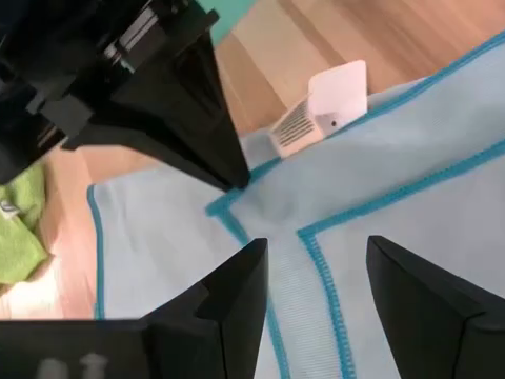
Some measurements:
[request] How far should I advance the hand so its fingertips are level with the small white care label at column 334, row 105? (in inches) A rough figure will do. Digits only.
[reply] 4
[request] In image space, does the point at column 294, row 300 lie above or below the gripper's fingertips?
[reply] below
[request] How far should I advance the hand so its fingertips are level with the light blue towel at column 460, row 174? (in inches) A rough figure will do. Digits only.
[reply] 2
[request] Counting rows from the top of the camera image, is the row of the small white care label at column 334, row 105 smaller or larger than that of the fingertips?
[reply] smaller
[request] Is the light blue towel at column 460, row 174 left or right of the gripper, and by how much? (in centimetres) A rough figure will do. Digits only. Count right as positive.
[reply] 7
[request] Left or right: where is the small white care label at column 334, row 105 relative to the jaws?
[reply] right
